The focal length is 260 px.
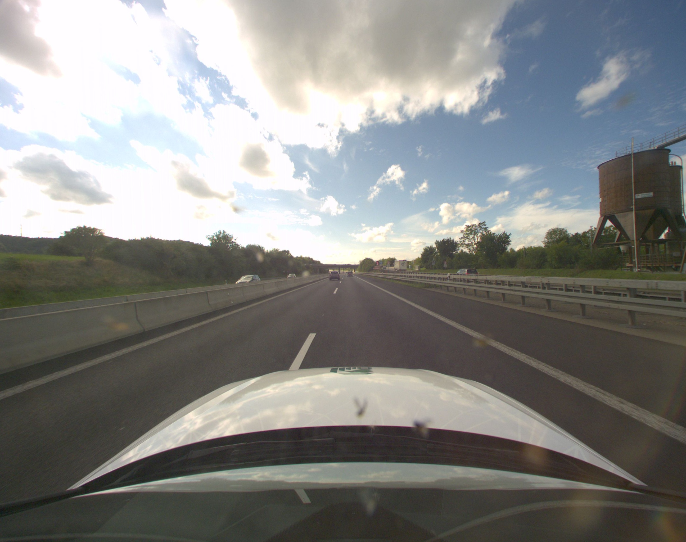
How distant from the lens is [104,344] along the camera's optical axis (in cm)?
557

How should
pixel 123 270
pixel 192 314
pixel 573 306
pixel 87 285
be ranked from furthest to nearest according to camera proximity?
1. pixel 123 270
2. pixel 87 285
3. pixel 573 306
4. pixel 192 314

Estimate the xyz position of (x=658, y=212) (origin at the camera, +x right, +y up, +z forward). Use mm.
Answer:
(39098, 7080, 32323)

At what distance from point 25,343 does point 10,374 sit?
2.10 feet

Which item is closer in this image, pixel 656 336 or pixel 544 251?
pixel 656 336

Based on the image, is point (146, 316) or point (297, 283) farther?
point (297, 283)

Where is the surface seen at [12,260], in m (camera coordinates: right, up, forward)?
(-27.51, 0.76, 21.08)

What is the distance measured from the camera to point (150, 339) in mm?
5984

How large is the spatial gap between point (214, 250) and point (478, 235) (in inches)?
2207

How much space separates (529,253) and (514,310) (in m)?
34.5

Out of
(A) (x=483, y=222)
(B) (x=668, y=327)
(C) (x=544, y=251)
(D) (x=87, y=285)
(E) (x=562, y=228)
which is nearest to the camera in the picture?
(B) (x=668, y=327)

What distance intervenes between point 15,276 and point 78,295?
3871mm

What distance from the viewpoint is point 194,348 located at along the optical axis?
5281 mm

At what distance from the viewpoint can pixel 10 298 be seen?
18639 millimetres

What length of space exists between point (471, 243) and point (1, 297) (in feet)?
207

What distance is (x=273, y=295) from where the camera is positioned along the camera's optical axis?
17214 millimetres

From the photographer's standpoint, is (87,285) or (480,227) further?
(480,227)

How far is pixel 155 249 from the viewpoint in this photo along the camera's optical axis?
122ft

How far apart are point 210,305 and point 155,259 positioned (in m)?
34.7

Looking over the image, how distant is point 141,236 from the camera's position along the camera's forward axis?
40.8 meters

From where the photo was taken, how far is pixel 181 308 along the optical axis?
865 centimetres

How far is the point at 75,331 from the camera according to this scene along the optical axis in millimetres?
5269

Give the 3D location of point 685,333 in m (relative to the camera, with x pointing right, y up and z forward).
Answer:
(7.78, -1.45, 5.92)
